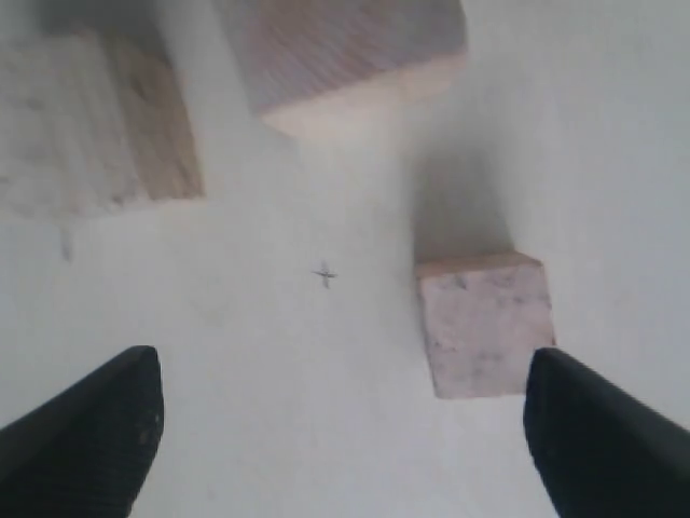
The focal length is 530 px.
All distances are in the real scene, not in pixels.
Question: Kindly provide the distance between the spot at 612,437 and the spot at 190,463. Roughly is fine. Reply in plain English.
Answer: Approximately 7in.

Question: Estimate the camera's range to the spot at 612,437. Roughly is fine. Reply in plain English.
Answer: The depth is 3in.

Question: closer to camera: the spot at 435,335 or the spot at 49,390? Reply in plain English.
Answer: The spot at 435,335.

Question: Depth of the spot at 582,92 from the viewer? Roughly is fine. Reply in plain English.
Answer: It's about 8in away.

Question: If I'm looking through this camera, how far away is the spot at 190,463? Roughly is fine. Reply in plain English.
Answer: Its depth is about 9in.

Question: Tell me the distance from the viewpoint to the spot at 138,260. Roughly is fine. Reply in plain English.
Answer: It's roughly 9in from the lens.

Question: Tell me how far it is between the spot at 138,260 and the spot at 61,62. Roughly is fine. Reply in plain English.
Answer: 3in

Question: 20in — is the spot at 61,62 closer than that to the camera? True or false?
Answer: True.

